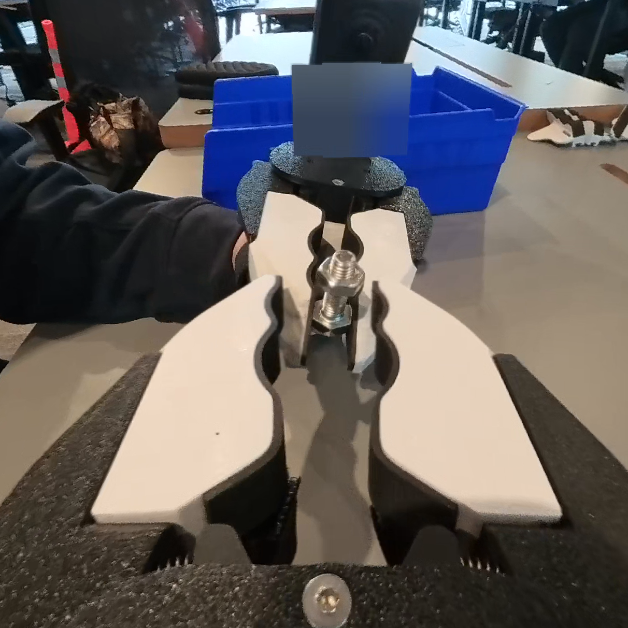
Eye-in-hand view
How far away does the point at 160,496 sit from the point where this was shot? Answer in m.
From where the picture was taken, the point at 160,496 is about 0.065 meters away.
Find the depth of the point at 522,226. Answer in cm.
Relative to the camera, the point at 522,226 sits at a depth of 40.5 centimeters.
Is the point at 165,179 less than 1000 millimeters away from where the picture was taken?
yep
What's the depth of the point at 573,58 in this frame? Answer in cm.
Looking through the camera, the point at 573,58 is about 289.3 centimeters away.
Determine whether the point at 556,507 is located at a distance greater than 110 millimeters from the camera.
nope
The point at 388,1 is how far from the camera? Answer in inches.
The point at 388,1 has a depth from the camera of 6.8 inches.
